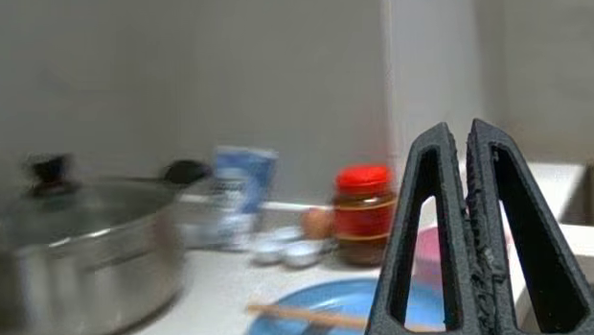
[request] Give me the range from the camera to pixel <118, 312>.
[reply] Approx. 0.664 m.
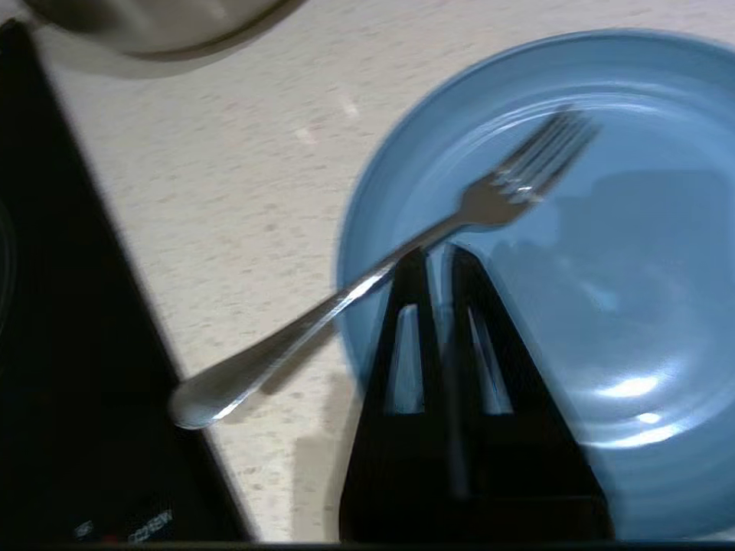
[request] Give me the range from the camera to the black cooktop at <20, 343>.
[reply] Approx. 0.277 m.
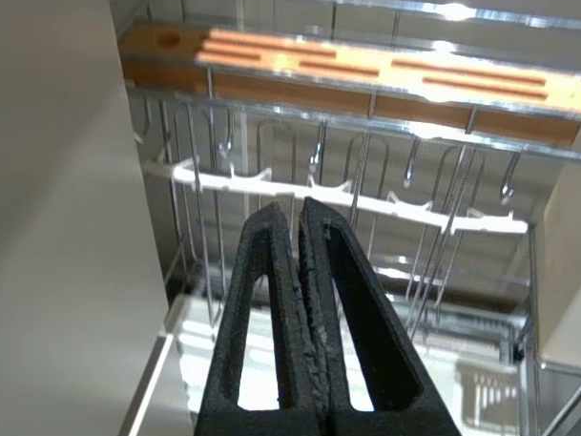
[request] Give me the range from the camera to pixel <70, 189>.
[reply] Approx. 0.292 m.
